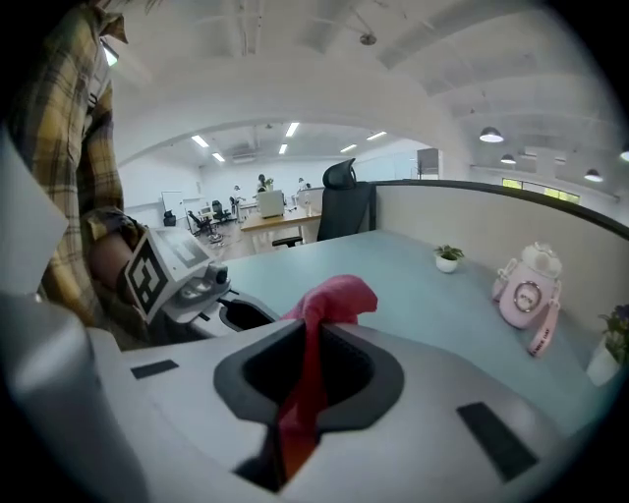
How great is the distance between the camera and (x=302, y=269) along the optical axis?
1.480 feet

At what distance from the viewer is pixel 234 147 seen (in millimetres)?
4205

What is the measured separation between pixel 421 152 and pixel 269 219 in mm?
5250

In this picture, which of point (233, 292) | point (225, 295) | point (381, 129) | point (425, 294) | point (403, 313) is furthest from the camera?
point (381, 129)

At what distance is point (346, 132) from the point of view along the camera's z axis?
4.02 m

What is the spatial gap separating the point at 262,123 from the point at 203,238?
148.90 inches

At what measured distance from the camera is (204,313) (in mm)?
115

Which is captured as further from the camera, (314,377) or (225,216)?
(225,216)

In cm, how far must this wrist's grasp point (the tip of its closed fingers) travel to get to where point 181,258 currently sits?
12.7

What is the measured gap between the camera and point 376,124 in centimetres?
239.6

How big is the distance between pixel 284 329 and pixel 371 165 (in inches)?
241.54

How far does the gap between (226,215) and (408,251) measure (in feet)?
18.26

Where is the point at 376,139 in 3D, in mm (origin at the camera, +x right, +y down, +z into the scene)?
(2126, -3749, 4183)

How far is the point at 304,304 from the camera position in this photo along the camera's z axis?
105 mm

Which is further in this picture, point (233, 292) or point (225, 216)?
point (225, 216)

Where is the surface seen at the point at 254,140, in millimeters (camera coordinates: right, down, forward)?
(-1997, -3514, 4024)

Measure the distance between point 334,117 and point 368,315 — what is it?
3.17 metres

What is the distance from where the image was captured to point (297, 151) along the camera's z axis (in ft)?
15.75

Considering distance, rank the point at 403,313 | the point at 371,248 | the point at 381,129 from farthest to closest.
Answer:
the point at 381,129, the point at 371,248, the point at 403,313

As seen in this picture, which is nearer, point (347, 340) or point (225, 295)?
point (347, 340)

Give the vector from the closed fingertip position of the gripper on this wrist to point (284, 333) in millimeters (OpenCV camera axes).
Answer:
(-11, -4, -29)

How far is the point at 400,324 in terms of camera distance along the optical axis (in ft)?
0.75

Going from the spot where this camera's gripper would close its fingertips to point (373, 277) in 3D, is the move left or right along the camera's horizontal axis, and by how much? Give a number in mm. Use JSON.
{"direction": "right", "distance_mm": 164}

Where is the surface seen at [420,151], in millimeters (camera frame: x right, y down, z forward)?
(3373, -3091, 3648)

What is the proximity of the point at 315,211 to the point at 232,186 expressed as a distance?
497.7 cm

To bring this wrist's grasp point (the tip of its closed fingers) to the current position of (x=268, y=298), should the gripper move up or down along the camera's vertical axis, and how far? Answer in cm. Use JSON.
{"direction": "down", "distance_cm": 6.8}

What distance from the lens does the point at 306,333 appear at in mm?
94
